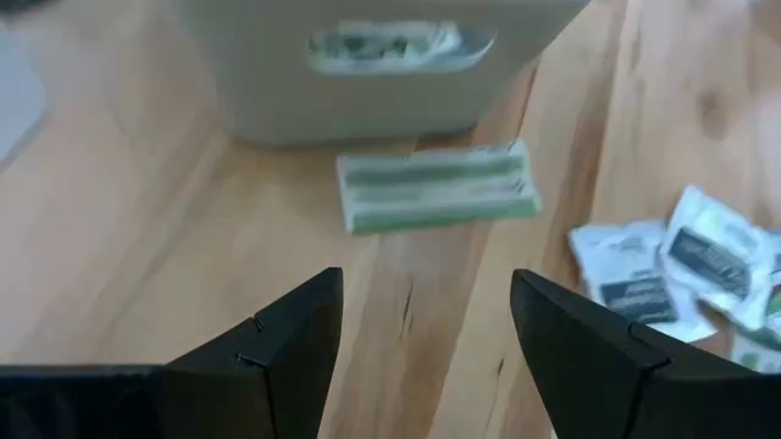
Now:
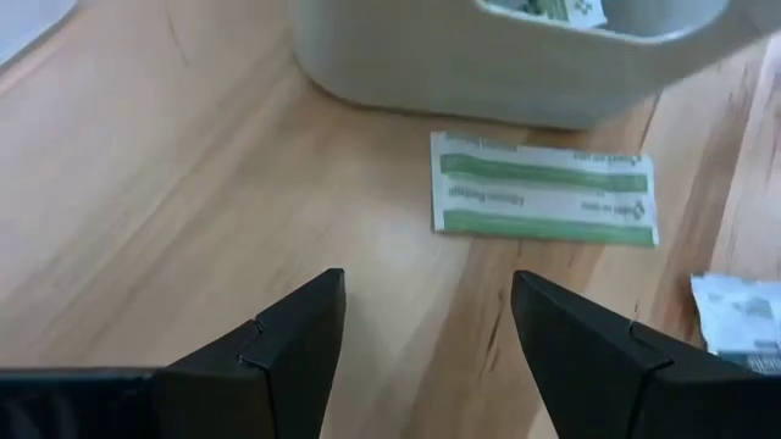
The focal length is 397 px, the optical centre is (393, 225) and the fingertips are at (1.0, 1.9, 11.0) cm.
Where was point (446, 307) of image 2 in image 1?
[365, 290]
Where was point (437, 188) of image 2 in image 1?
[346, 199]
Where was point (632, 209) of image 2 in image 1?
[514, 185]
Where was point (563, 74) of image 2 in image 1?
[417, 96]
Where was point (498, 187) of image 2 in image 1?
[397, 189]
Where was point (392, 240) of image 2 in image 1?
[314, 244]
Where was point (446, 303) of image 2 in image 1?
[365, 286]
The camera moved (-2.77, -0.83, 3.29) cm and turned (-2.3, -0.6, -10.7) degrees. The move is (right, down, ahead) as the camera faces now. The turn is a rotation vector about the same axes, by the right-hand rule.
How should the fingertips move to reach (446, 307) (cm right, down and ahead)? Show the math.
Same point in image 1: (365, 290)
Lens distortion: small
Corrected for the turn = (365, 290) rotated by (2.3, 0.6, 10.7) degrees = (359, 268)
Disparity in x = 359 - 446 = -87 px
Pixels from centre = 359 - 393 = -34 px
Depth = (focal length * move right - pixels from centre * move ahead) / disparity = (397 * (-2.77) - (-34) * 3.29) / (-87) = (-1099.69 - (-111.86)) / (-87) = -987.83 / (-87) = 11.4 cm
Right of the camera = (x - centre x) * depth / focal length = (446 - 393) * 11.4 / 397 = 1.5 cm
Down from the camera = (y - centre y) * depth / focal length = (307 - 225) * 11.4 / 397 = 2.4 cm
From the fingertips = (right, down, depth) - fingertips = (1.5, 2.4, 11.4) - (1.0, 1.9, 11.0) = (0.5, 0.5, 0.4) cm
If I closed now, would that point be between the fingertips? yes
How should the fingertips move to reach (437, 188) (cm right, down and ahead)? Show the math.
Same point in image 1: (346, 199)
Lens distortion: small
Corrected for the turn = (346, 199) rotated by (2.3, 0.6, 10.7) degrees = (357, 175)
Disparity in x = 357 - 437 = -80 px
Pixels from centre = 357 - 393 = -36 px
Depth = (focal length * move right - pixels from centre * move ahead) / disparity = (397 * (-2.77) - (-36) * 3.29) / (-80) = (-1099.69 - (-118.44)) / (-80) = -981.25 / (-80) = 12.3 cm
Right of the camera = (x - centre x) * depth / focal length = (437 - 393) * 12.3 / 397 = 1.4 cm
Down from the camera = (y - centre y) * depth / focal length = (188 - 225) * 12.3 / 397 = -1.1 cm
From the fingertips = (right, down, depth) - fingertips = (1.4, -1.1, 12.3) - (1.0, 1.9, 11.0) = (0.4, -3.0, 1.3) cm
If I closed now, would that point be between the fingertips? no
